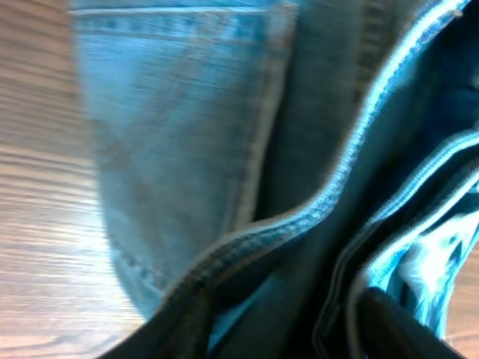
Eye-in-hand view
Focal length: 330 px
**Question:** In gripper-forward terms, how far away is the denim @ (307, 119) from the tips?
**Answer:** 146 millimetres.

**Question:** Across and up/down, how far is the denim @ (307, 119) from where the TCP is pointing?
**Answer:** 12 millimetres to the right, 12 millimetres up.

